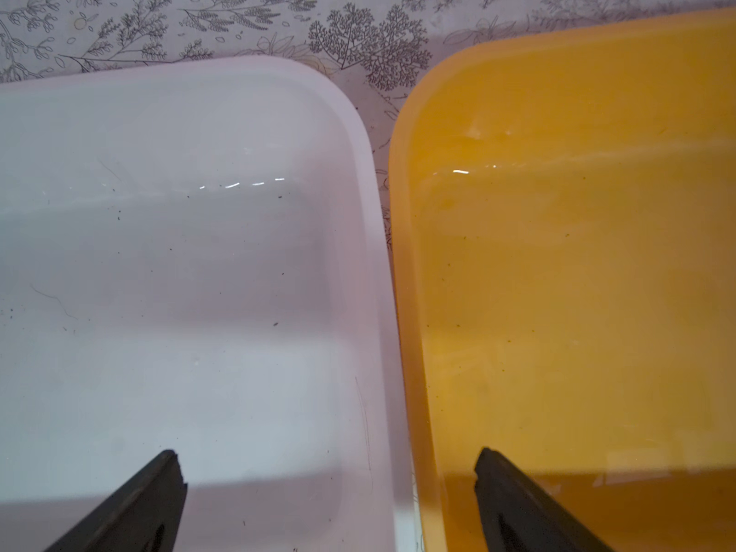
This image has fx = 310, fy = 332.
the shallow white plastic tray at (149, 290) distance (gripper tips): 15.8 cm
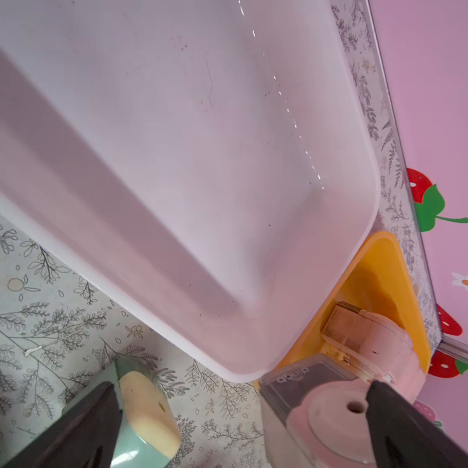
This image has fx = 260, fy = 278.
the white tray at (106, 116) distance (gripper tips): 20.3 cm
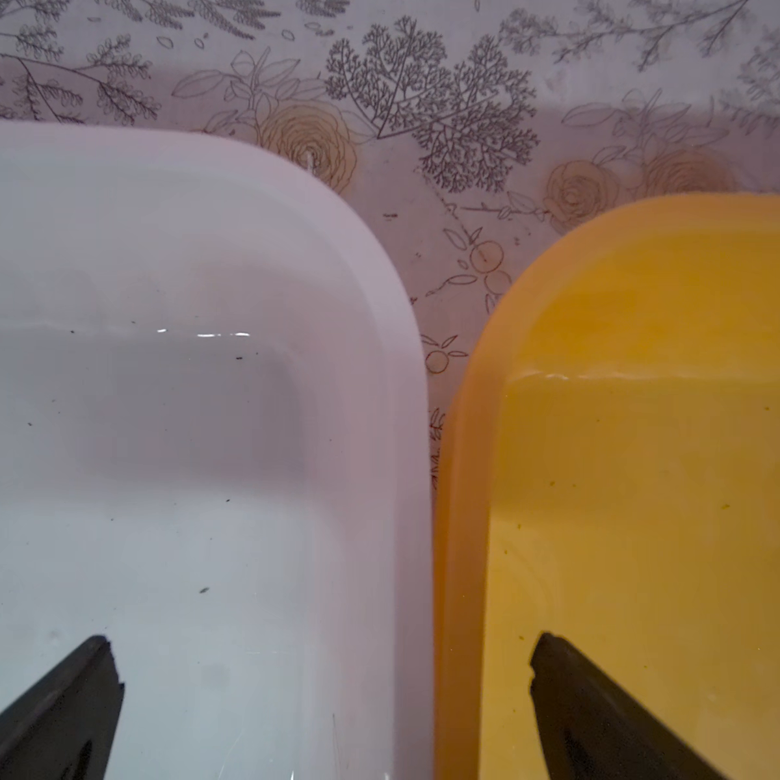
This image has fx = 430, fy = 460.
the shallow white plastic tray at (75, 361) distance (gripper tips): 12.4 cm
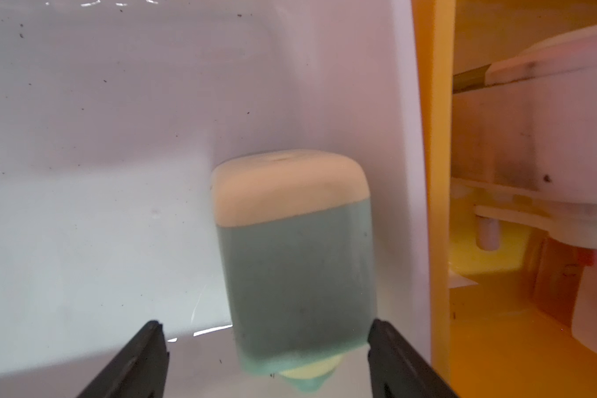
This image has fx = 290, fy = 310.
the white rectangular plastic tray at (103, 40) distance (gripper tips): 14.6 cm
